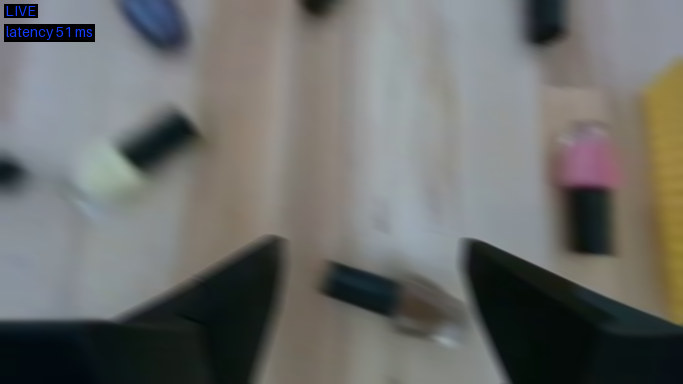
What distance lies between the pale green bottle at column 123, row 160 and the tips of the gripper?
12.0 cm
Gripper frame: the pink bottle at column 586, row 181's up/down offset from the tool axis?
0.5 cm up
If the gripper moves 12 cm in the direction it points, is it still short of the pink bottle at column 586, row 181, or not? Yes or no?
No
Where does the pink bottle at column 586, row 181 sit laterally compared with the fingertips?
10.2 cm right
